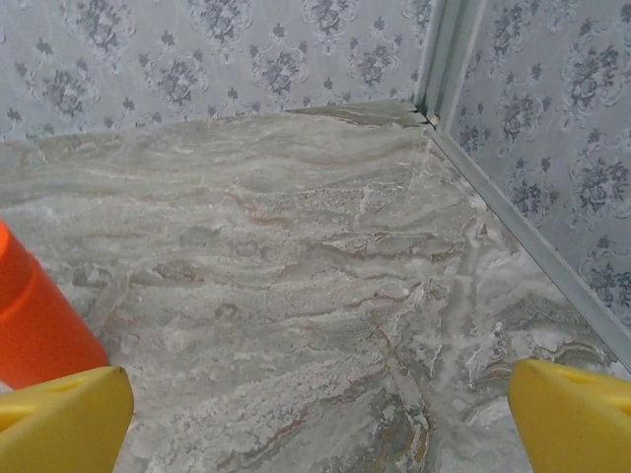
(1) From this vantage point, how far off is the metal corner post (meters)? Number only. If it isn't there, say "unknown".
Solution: 0.458
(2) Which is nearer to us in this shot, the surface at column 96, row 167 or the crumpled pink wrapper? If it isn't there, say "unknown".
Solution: unknown
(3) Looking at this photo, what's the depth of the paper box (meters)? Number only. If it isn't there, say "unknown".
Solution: unknown
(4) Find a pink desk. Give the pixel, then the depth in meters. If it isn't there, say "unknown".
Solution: unknown
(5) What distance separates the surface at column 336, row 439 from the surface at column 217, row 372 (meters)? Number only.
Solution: 0.078
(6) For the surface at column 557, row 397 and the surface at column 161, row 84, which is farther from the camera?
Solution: surface at column 161, row 84
